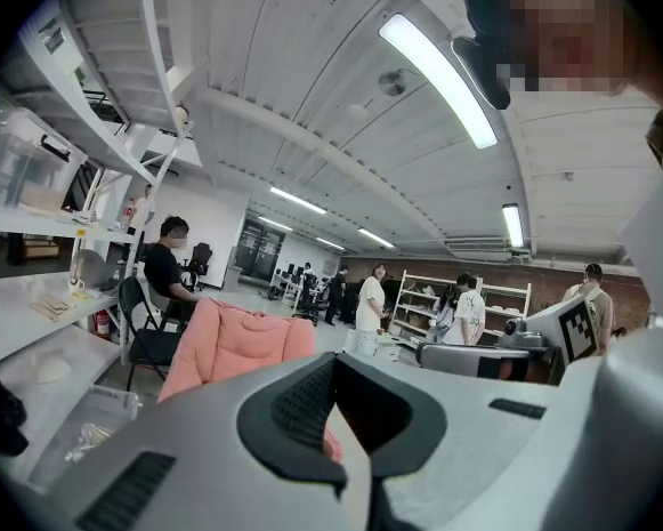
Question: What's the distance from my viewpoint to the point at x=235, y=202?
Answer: approximately 4.28 meters

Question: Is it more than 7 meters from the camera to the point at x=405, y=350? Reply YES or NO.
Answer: NO

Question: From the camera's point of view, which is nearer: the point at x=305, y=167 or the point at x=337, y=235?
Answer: the point at x=305, y=167

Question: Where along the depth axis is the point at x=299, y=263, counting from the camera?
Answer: approximately 5.23 meters

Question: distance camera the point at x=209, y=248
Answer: approximately 3.92 meters

